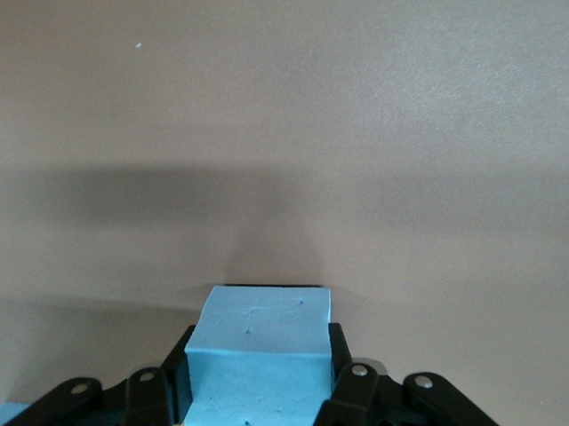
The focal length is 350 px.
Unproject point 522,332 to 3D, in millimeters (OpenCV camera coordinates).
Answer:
(130, 65, 188)

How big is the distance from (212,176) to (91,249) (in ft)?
0.268

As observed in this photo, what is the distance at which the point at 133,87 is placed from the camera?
0.171 m

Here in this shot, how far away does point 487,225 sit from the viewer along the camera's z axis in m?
0.177

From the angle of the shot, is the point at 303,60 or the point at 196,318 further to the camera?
the point at 196,318

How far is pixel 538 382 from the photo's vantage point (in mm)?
194

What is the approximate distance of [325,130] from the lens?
17.0 cm

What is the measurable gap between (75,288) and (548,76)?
27.0 cm

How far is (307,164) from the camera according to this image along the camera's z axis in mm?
174

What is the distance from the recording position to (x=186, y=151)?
17.6 centimetres

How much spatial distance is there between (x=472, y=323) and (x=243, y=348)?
13.5 cm

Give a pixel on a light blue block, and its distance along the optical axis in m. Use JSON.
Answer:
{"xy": [258, 355], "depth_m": 0.123}

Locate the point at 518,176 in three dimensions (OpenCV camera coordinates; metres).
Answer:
(0.116, -0.019, 0.170)

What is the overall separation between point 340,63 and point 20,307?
225 millimetres

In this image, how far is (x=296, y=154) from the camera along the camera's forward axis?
173 mm

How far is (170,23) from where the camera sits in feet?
0.537

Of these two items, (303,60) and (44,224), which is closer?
(303,60)
